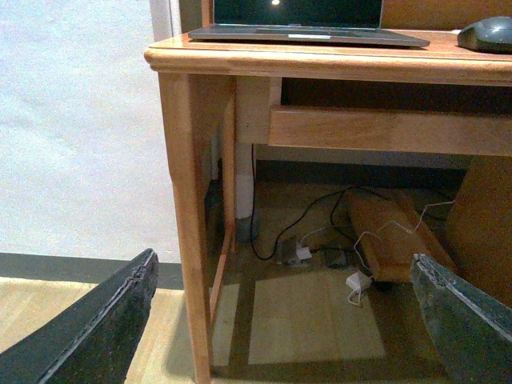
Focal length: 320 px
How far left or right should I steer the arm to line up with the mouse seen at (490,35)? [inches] Right by 10.4 inches.
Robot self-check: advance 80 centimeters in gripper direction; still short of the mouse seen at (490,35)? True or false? False.
